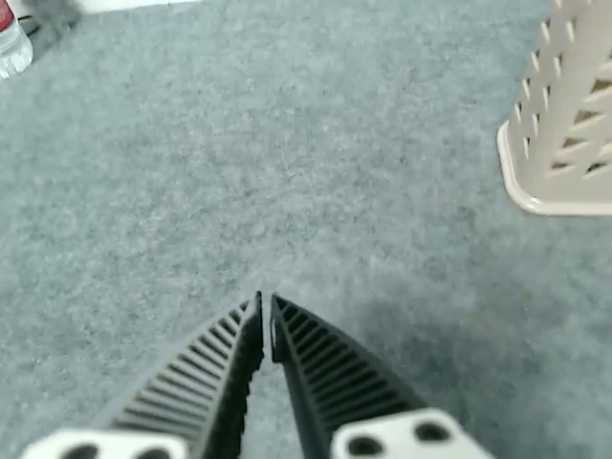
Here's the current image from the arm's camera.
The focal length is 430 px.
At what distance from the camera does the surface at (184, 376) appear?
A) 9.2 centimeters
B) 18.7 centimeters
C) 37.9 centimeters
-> A
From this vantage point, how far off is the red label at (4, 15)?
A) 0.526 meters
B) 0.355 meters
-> B
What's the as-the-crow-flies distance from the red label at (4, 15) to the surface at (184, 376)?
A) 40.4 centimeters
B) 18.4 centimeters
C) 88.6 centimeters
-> A
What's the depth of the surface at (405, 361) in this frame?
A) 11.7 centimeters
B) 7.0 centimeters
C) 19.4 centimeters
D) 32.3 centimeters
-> C
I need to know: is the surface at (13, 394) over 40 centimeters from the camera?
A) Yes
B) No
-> B
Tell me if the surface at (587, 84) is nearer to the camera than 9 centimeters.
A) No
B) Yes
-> A
